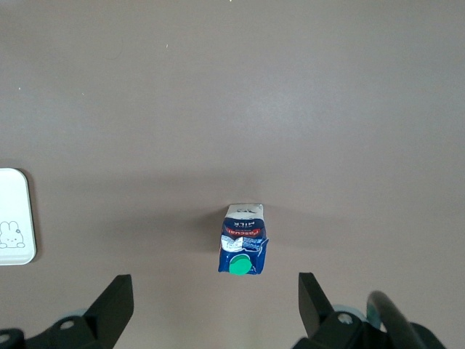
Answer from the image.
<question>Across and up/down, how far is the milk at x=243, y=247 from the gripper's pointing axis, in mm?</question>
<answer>right by 28 / down by 79</answer>
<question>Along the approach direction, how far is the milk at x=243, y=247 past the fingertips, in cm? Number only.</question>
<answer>25.3</answer>
